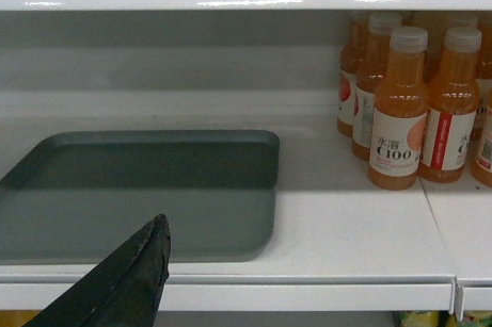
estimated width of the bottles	2.3 inches.
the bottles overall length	7.7 inches.
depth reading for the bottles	19.9 inches.
